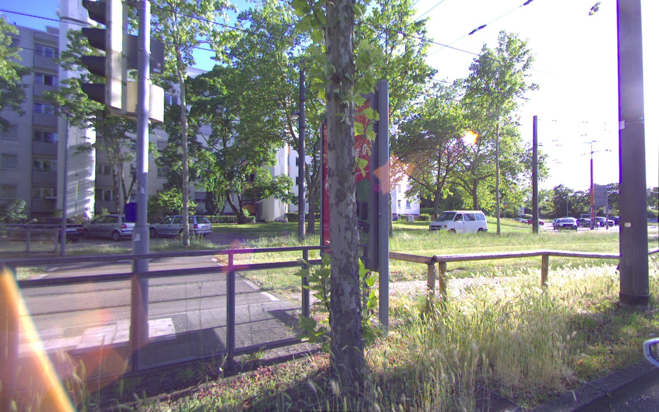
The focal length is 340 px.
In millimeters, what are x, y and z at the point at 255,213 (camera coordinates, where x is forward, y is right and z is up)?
(46233, -10478, -592)

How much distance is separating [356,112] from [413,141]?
32.1m

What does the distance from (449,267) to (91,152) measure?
3634 centimetres

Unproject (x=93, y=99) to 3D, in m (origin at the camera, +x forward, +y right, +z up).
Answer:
(3.44, -2.43, 1.07)

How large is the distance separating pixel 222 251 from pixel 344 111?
386 inches

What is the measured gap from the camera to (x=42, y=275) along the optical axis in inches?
289

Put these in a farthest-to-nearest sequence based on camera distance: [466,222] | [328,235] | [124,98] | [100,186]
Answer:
[100,186]
[466,222]
[124,98]
[328,235]

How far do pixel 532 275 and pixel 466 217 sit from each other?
19555 millimetres

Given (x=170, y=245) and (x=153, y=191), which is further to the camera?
(x=153, y=191)

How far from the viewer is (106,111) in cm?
339

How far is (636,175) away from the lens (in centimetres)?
497

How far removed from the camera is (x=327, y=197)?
2404 millimetres

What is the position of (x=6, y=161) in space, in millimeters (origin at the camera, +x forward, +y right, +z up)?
(32134, -31001, 4266)

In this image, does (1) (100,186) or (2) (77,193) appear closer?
(2) (77,193)

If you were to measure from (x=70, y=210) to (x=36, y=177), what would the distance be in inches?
234

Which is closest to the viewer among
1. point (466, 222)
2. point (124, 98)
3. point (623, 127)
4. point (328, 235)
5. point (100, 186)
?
point (328, 235)

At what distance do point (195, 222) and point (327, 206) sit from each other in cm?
1989

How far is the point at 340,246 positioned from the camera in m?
4.25

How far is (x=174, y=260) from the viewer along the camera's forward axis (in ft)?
32.9

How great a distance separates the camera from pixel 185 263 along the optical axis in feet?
30.3

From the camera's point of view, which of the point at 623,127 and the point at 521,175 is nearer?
the point at 623,127

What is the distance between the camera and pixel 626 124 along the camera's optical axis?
5004mm

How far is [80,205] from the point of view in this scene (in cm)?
3190
